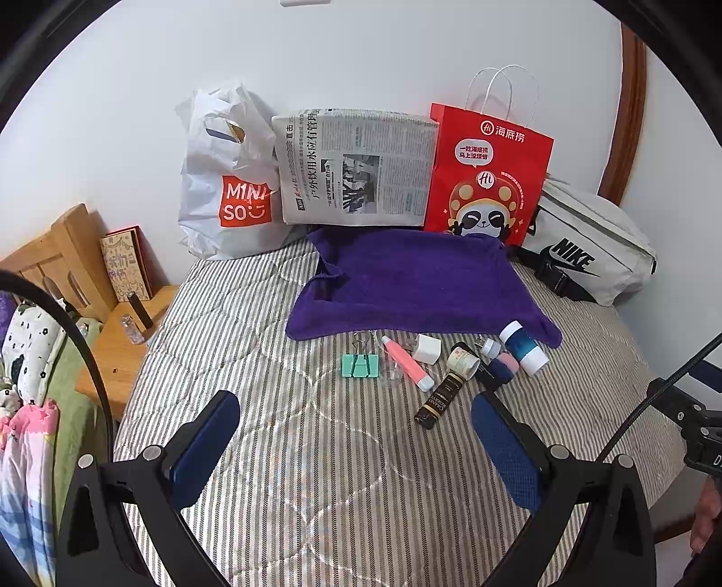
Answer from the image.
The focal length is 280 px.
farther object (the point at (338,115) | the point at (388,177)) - the point at (388,177)
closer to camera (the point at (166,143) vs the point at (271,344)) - the point at (271,344)
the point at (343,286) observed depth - 41.7 cm
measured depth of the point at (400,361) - 32.0 cm
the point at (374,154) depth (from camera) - 40.4 cm
